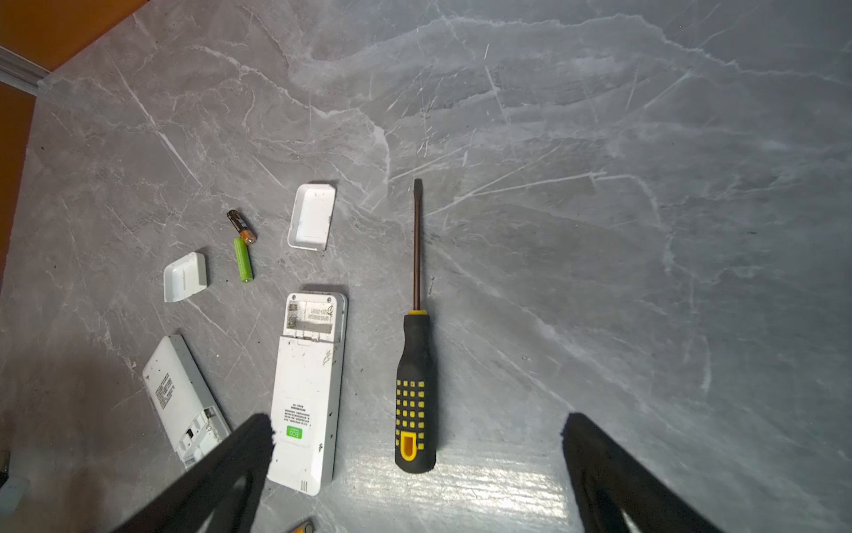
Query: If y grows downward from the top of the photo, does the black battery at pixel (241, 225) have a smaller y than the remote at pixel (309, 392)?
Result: Yes.
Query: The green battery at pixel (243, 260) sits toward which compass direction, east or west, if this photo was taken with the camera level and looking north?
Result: West.
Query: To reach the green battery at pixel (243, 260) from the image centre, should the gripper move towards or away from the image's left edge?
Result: Towards.
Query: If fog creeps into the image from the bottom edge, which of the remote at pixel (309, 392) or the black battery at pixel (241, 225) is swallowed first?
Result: The remote.
